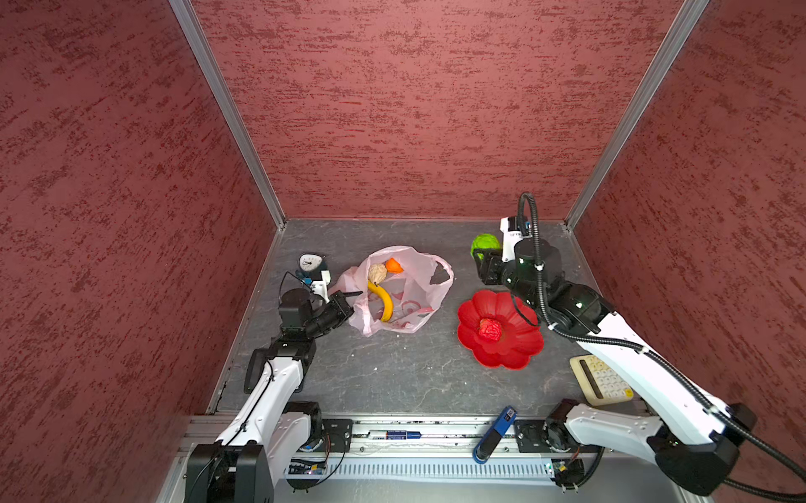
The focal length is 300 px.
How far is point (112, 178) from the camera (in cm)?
56.8
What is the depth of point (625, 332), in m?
0.453
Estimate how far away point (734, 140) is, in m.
0.643
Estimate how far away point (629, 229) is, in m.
0.946
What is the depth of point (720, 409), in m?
0.395
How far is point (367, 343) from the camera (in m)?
0.909
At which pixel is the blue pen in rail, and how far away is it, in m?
(380, 434), 0.747 m
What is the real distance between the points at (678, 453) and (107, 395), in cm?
93.8
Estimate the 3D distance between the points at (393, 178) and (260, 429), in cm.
86.2
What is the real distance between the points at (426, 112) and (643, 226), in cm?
72.7
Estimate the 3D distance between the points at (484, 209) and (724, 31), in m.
0.756
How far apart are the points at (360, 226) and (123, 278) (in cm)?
73.9
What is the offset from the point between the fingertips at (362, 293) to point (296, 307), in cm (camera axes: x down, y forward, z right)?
-0.1, -19.9, -10.1
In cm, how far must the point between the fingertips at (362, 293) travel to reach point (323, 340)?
22.3
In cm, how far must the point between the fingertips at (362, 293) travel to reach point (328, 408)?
31.2
